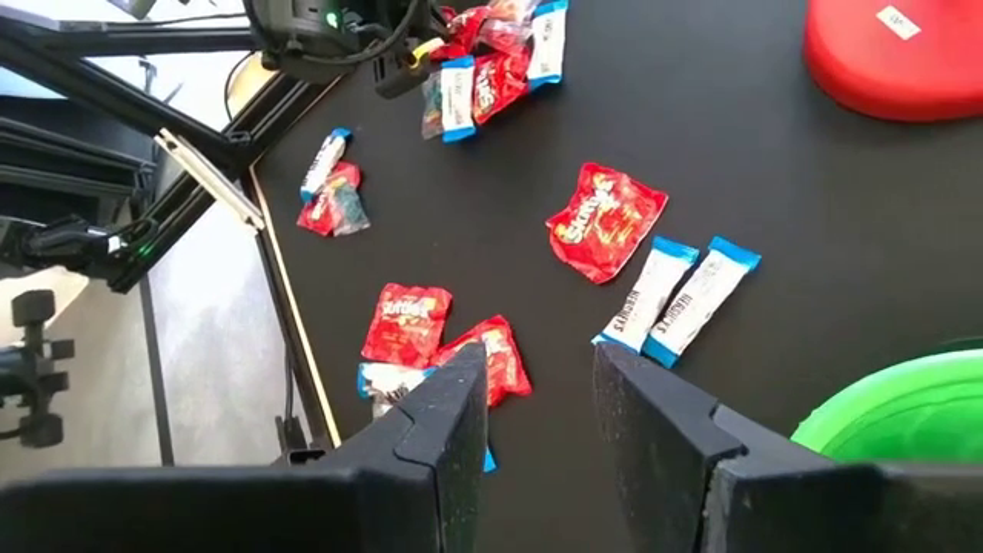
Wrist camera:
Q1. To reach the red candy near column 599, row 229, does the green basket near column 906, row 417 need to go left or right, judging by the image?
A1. Left

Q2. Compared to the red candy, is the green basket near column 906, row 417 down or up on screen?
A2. Down

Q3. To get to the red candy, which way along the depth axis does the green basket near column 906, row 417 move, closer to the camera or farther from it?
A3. Farther

